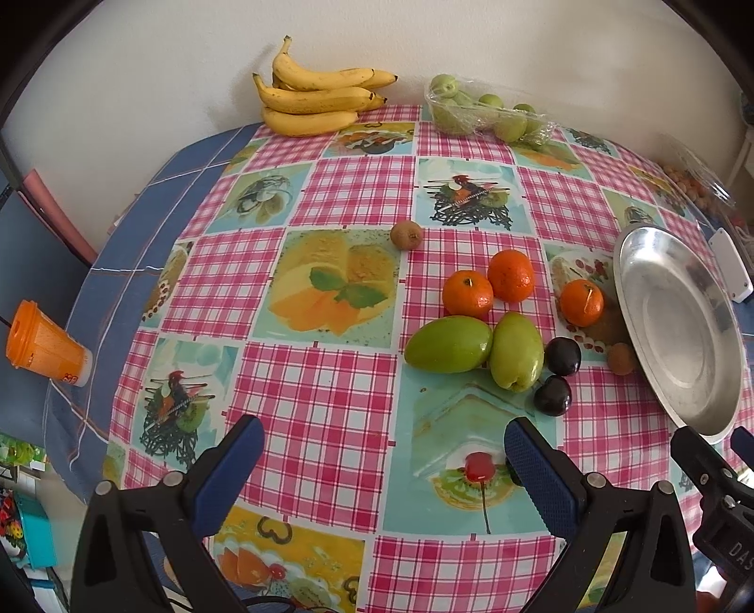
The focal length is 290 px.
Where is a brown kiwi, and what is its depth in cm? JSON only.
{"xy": [405, 234], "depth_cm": 22.1}
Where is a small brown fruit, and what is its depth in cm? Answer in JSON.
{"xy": [621, 359], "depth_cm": 16.1}
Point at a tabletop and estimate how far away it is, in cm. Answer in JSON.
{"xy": [307, 387], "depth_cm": 19.6}
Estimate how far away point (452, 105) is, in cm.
26.4
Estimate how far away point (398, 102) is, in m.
0.381
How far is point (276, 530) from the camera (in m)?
0.152
